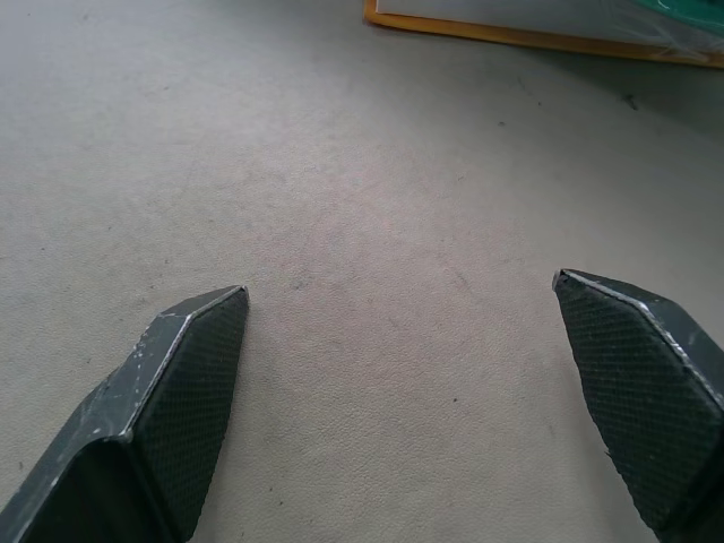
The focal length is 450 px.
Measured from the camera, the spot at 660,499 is 66 mm away.
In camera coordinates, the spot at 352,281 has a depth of 116 mm.
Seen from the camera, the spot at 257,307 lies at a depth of 109 mm.
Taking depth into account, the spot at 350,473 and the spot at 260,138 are 101 mm apart.
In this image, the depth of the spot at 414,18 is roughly 174 mm.
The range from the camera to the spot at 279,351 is 103 mm.
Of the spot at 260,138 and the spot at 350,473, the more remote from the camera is the spot at 260,138.
